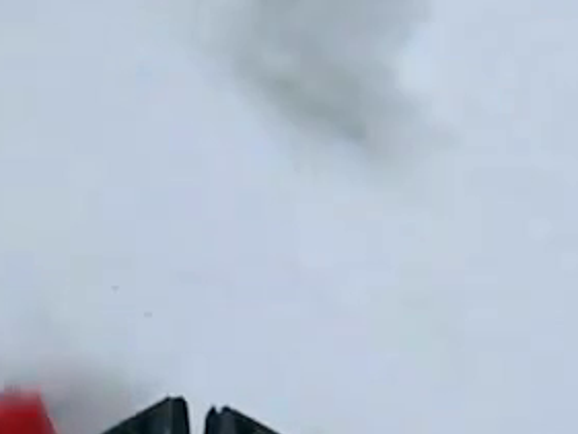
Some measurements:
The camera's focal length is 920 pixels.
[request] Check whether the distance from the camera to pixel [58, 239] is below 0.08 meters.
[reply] no
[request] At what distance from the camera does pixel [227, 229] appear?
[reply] around 0.152 meters
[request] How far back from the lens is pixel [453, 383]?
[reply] around 0.165 meters
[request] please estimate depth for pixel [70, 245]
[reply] around 0.146 meters
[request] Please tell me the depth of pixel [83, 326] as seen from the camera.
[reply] around 0.148 meters
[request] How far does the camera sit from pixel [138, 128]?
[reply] around 0.147 meters
